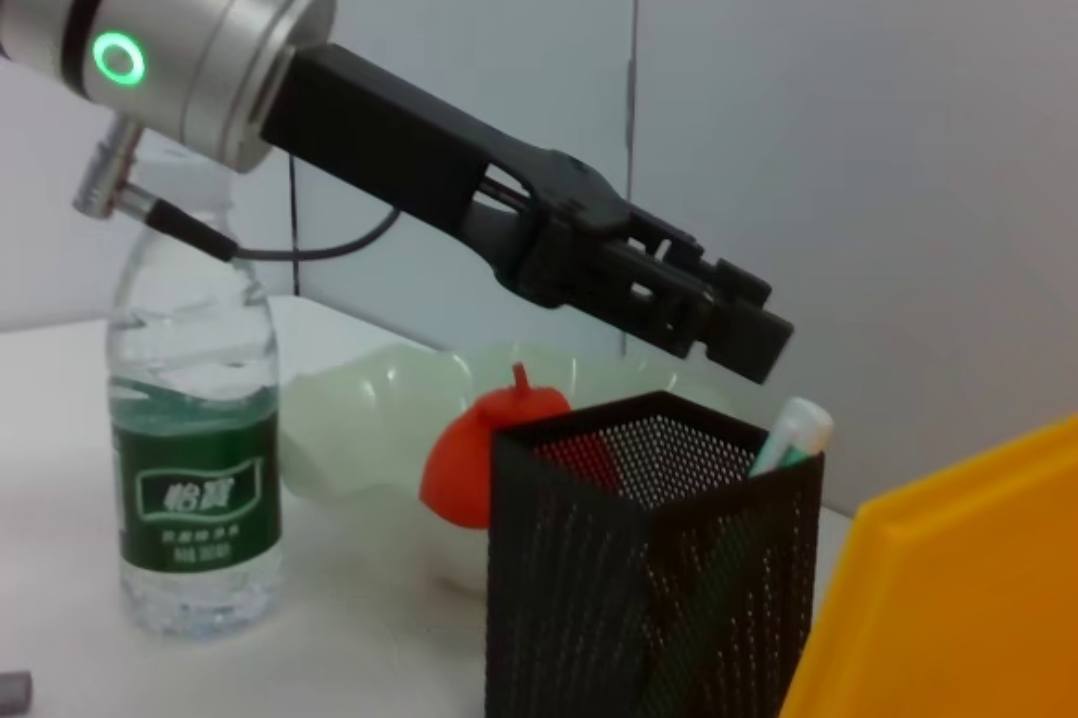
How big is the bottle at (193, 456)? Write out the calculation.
Actual size ~ 14.3 cm
Edge pixels: (191, 248), (196, 634)
Apparent size = sqrt((196 - 191)**2 + (634 - 248)**2) = 386 px
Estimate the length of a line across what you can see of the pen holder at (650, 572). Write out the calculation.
Actual size ~ 9.6 cm
Edge pixels: (490, 555), (813, 562)
Apparent size = sqrt((813 - 490)**2 + (562 - 555)**2) = 323 px
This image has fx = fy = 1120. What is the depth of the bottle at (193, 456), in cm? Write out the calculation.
Distance = focal length * actual size / apparent size = 1120 * 14.3 / 386 = 41.5 cm
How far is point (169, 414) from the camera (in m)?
0.400
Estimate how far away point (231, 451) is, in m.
0.410
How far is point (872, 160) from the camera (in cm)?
51.3
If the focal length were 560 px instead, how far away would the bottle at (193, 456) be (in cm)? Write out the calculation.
Distance = focal length * actual size / apparent size = 560 * 14.3 / 386 = 20.7 cm
